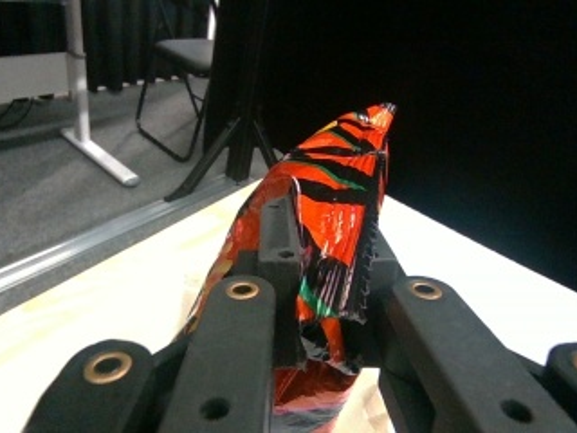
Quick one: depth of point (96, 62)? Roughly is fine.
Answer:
2.0 metres
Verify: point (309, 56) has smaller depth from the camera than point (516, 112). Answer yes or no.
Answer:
no
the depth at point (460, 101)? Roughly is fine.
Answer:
1.2 metres
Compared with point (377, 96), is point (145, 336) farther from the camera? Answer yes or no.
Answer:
no
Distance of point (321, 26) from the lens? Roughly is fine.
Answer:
1.3 metres
